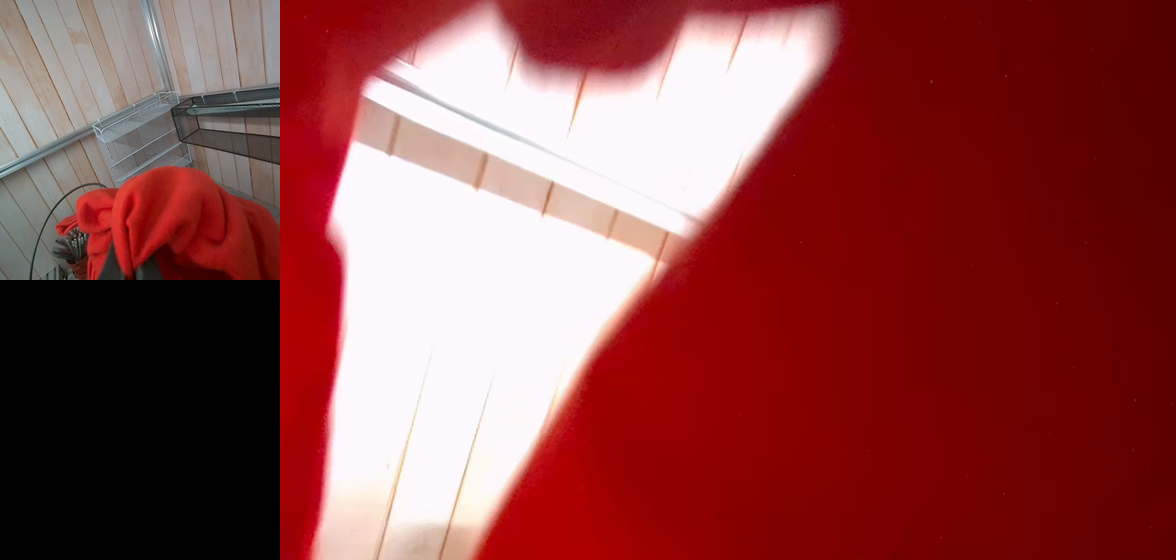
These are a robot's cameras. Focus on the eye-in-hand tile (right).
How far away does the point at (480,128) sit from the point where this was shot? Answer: 0.462 meters.
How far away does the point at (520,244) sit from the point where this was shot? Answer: 0.555 meters.
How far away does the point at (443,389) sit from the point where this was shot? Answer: 0.531 meters.
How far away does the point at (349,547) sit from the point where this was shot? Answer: 0.494 meters.
